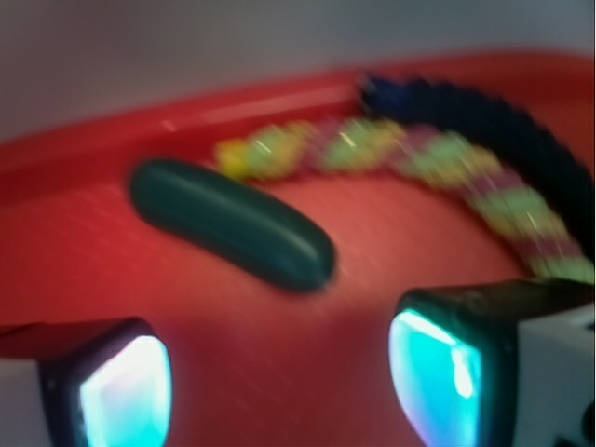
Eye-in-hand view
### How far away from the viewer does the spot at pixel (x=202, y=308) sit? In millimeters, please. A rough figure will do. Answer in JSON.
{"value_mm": 104}

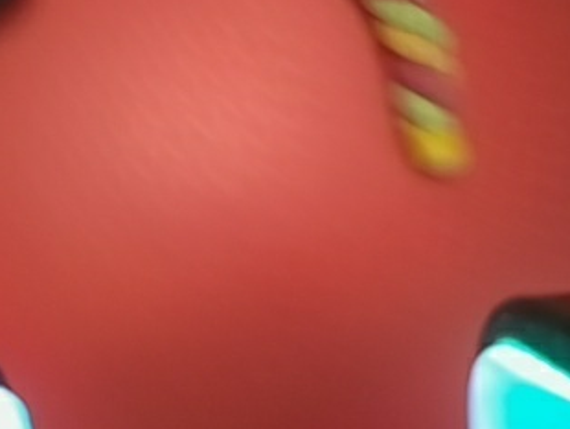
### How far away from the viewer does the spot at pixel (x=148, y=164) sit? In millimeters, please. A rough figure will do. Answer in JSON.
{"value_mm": 188}

